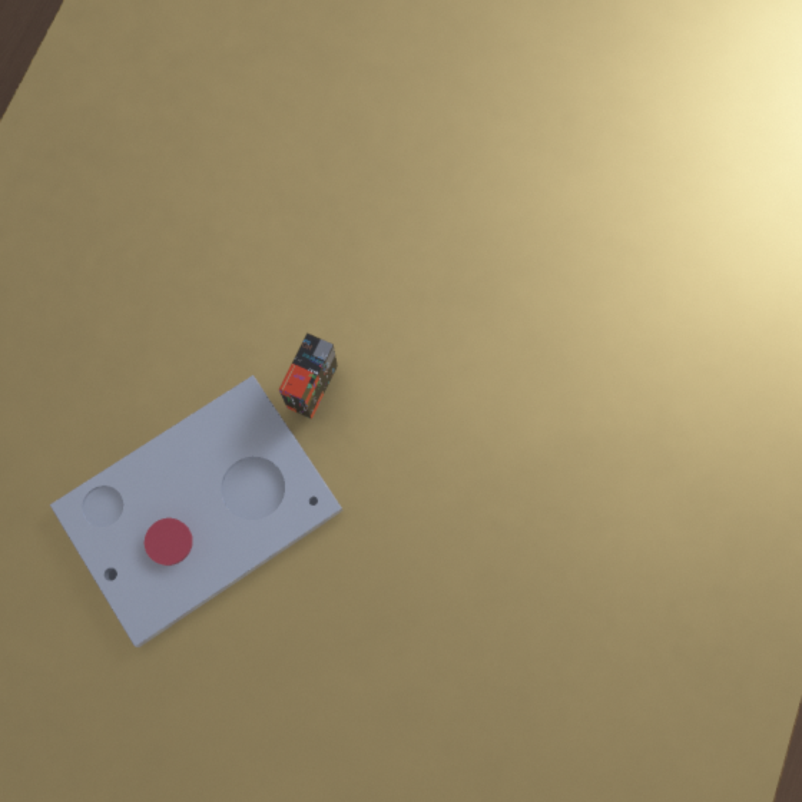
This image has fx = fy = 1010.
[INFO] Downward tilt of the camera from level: 76°
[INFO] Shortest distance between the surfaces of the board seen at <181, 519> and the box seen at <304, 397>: 0.8 cm
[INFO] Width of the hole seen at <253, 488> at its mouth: 4.5 cm
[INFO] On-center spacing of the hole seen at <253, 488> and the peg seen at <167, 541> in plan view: 6.8 cm
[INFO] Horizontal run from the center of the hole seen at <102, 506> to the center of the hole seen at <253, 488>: 10.5 cm
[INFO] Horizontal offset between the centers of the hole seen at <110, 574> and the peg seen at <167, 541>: 4.5 cm
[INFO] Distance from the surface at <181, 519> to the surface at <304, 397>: 12.4 cm
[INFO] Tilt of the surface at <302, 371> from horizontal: 0°
